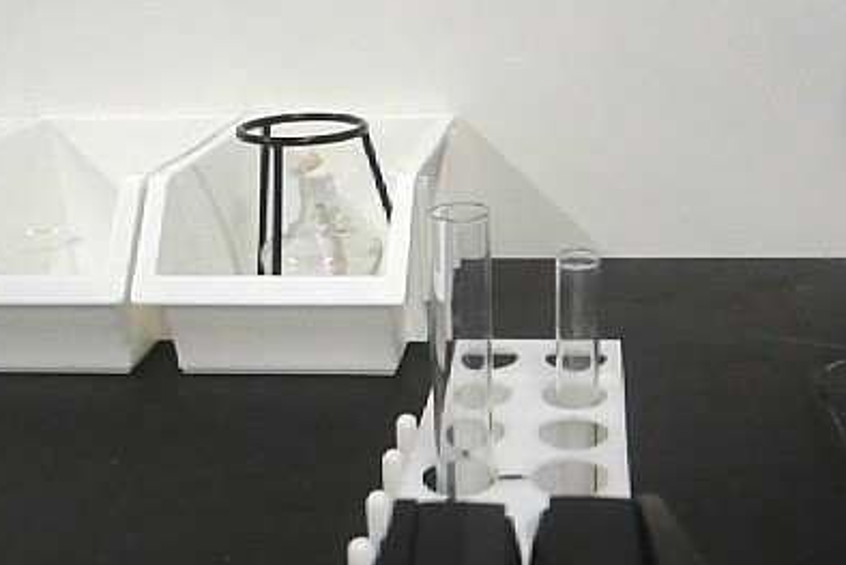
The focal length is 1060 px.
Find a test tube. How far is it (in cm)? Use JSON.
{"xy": [576, 263], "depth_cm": 36.0}
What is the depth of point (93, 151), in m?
0.792
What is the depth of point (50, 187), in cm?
78.1
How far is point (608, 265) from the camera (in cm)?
79.2
